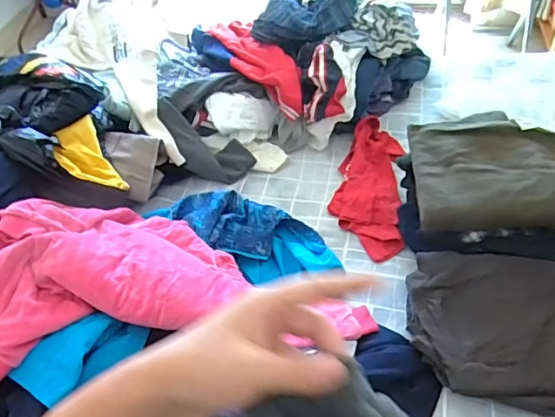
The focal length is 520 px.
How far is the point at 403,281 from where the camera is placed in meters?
1.041

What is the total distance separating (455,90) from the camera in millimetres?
1385

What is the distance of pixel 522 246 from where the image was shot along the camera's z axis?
96.7cm

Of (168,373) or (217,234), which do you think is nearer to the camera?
(168,373)

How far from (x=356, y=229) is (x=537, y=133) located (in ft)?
1.293

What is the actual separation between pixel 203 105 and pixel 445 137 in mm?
555

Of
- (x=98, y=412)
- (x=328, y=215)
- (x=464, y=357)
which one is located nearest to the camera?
(x=98, y=412)

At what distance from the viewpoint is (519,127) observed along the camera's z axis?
3.346 ft

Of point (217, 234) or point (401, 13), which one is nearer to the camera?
point (217, 234)

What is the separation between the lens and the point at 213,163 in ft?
4.046

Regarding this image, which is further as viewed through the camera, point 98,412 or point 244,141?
point 244,141

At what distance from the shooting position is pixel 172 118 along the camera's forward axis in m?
1.194

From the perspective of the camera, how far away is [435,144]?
1031 mm

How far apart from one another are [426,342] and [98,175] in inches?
27.25

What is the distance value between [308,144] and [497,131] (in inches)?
18.39

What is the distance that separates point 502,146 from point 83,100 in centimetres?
83.3

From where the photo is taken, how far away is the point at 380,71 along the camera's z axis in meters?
1.343

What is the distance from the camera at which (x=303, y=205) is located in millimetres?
1207

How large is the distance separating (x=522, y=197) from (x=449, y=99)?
0.518m

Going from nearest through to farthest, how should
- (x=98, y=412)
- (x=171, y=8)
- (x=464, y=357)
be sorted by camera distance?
(x=98, y=412) < (x=464, y=357) < (x=171, y=8)

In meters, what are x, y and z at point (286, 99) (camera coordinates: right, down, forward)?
(0.020, -0.257, 1.246)

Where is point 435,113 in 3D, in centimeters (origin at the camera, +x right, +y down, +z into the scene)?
(41.0, -24.7, 138.3)

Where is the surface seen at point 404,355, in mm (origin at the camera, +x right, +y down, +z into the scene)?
(215, 249, 898)
